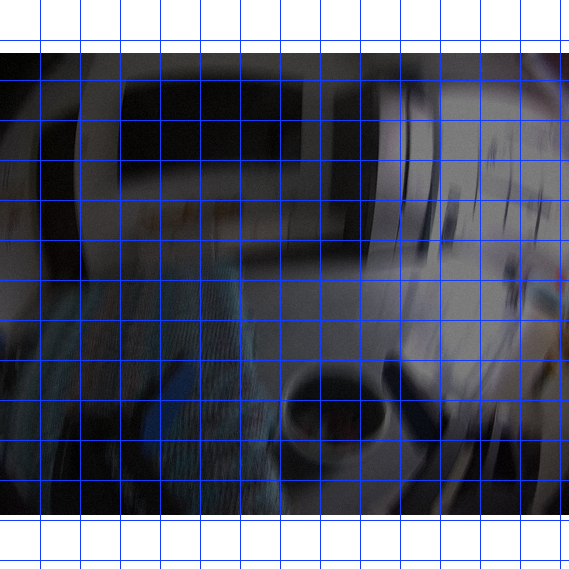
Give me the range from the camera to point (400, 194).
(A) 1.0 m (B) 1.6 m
(B) 1.6 m

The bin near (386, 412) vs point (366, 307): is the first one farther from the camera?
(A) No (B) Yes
(A) No

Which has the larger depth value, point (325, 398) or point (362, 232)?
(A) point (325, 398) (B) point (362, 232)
(B) point (362, 232)

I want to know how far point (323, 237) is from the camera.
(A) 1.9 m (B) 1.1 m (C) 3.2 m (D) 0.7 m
(A) 1.9 m

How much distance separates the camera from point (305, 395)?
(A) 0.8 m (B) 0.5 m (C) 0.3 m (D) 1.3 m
(B) 0.5 m

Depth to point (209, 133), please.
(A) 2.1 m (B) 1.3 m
(B) 1.3 m

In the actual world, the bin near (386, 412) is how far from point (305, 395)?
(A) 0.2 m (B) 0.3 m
(A) 0.2 m

